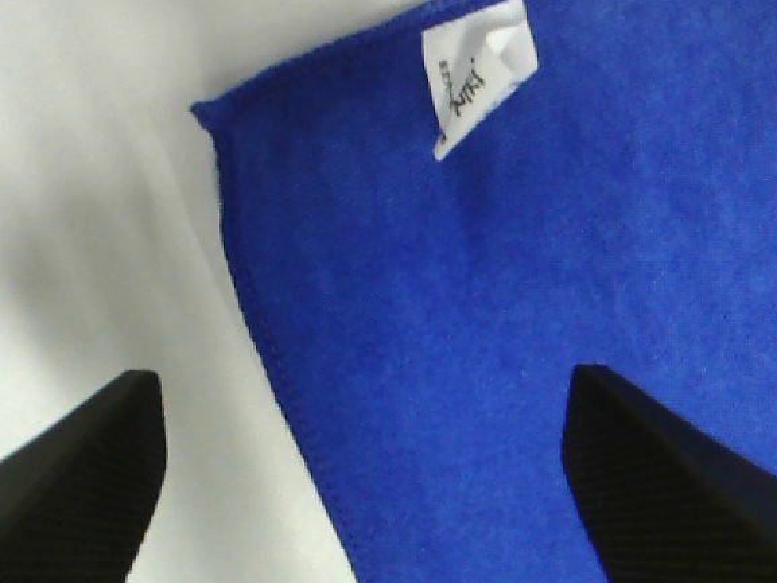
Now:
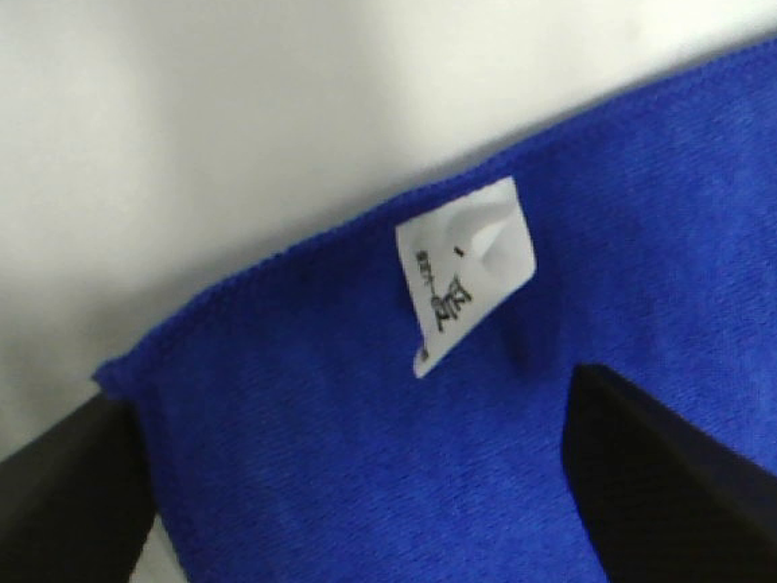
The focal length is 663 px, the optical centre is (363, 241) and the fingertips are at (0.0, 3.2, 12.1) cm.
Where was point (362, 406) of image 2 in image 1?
[389, 193]
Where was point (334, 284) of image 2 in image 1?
[370, 81]
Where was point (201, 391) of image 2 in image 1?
[261, 162]
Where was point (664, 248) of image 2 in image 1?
[646, 71]
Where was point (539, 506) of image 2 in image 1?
[531, 296]
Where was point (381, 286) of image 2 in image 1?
[407, 89]
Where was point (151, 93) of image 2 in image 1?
out of view
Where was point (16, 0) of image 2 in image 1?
out of view
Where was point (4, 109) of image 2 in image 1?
out of view
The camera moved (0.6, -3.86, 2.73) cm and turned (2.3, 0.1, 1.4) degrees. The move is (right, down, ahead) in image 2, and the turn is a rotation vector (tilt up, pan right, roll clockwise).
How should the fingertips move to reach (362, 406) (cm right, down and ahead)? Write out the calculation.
Same point in image 1: (389, 193)
Lens distortion: small
Without the rotation = (389, 193) rotated by (-2.3, -0.1, -1.4) degrees = (387, 219)
Disparity in y = 219 - 406 = -187 px
Pixels from centre = 219 - 241 = -22 px
Depth = (focal length · move down - pixels from centre · move ahead) / disparity = (663 · (-3.86) - (-22) · 2.73) / (-187) = (-2559.18 - (-60.06)) / (-187) = -2499.12 / (-187) = 13.4 cm
Right of the camera = (x - centre x) · depth / focal length = (362 - 363) · 13.4 / 663 = 0.0 cm
Down from the camera = (y - centre y) · depth / focal length = (406 - 241) · 13.4 / 663 = 3.3 cm
Offset = (right, down, depth) - fingertips = (0.0, 3.3, 13.4) - (0.0, 3.2, 12.1) = (0.0, 0.1, 1.3) cm
Is that point where the fingertips would close? maybe
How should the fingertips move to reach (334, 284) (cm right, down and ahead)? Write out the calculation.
Same point in image 1: (370, 81)
Lens distortion: small
Without the rotation = (370, 81) rotated by (-2.3, -0.1, -1.4) degrees = (365, 109)
Disparity in y = 109 - 284 = -175 px
Pixels from centre = 109 - 241 = -132 px
Depth = (focal length · move down - pixels from centre · move ahead) / disparity = (663 · (-3.86) - (-132) · 2.73) / (-175) = (-2559.18 - (-360.36)) / (-175) = -2198.82 / (-175) = 12.6 cm
Right of the camera = (x - centre x) · depth / focal length = (334 - 363) · 12.6 / 663 = -0.6 cm
Down from the camera = (y - centre y) · depth / focal length = (284 - 241) · 12.6 / 663 = 0.8 cm
Offset = (right, down, depth) - fingertips = (-0.6, 0.8, 12.6) - (0.0, 3.2, 12.1) = (-0.6, -2.4, 0.5) cm
Is that point where the fingertips would close? no
